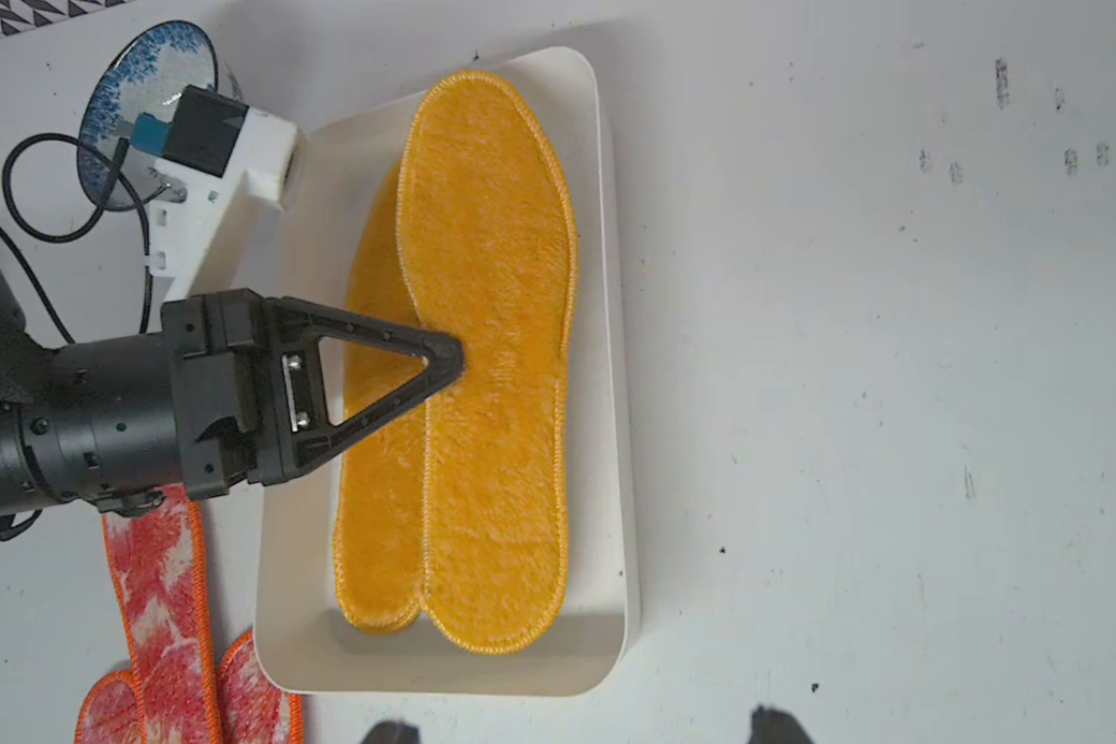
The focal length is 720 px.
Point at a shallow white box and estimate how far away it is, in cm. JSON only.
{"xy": [319, 654], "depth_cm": 34.6}
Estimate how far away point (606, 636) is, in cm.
30.5
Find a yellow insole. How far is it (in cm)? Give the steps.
Location: (483, 202)
Edges: (445, 635), (481, 72)
Span in pixels = sqrt((481 - 445)^2 + (635 - 72)^2) = 564 px
Actual span ≈ 23.8 cm
Depth = focal length * actual span / span in pixels = 720 * 23.8 / 564 = 30.4 cm
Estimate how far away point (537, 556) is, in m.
0.301
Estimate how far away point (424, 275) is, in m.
0.318
